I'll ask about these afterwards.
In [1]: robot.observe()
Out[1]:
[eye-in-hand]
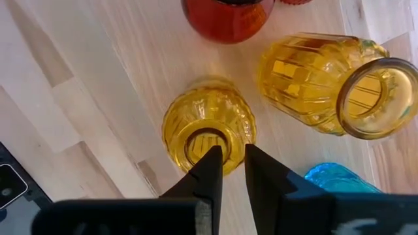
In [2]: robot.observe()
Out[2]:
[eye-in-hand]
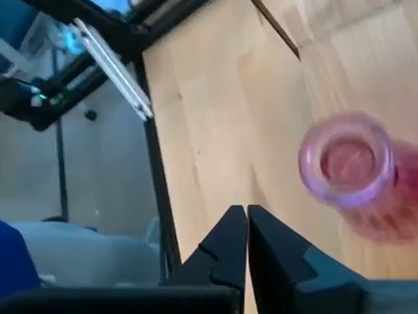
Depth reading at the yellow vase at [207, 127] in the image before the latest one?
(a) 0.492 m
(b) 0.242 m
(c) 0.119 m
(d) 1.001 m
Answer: c
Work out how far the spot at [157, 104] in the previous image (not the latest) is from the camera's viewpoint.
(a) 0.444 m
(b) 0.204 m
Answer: b
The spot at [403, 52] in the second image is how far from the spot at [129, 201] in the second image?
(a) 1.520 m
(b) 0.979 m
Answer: a
